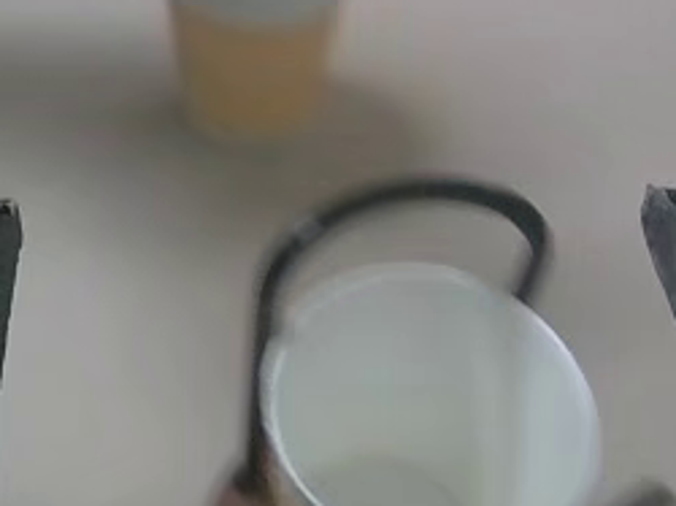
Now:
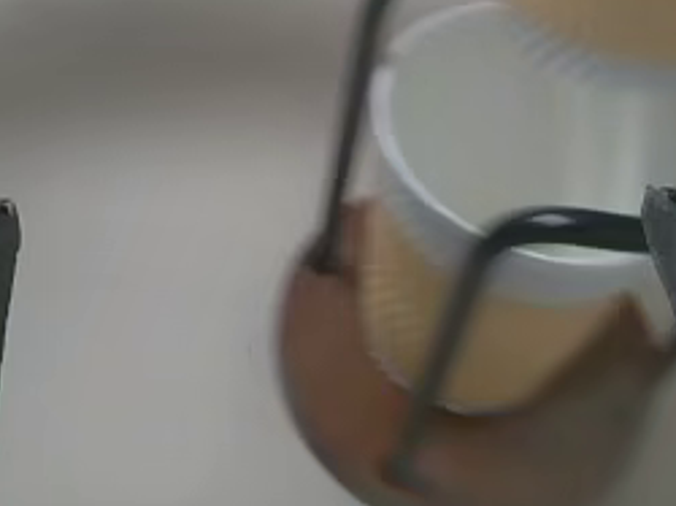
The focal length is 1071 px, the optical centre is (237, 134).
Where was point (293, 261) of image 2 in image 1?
[219, 479]
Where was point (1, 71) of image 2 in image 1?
out of view
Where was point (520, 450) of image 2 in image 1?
out of view
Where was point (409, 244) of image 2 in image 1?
out of view
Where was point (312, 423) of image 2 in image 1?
out of view
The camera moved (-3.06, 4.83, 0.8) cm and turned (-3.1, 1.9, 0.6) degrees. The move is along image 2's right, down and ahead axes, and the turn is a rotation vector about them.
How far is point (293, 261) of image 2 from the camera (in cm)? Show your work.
Same point in image 1: (219, 479)
Lens distortion: small
With the camera's turn undone = (219, 479) rotated by (3.1, -1.9, -0.6) degrees = (187, 417)
Parallax in y = 417 - 261 = 156 px
Pixels from centre = 417 - 134 = 283 px
Depth = (focal length * move down - pixels from centre * move ahead) / parallax = (1071 * 4.83 - 283 * 0.8) / 156 = (5172.93 - 226.4) / 156 = 4946.53 / 156 = 31.7 cm
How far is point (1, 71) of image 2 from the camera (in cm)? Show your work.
Same point in image 1: out of view, so can't triangulate
Depth: about 35.5 cm
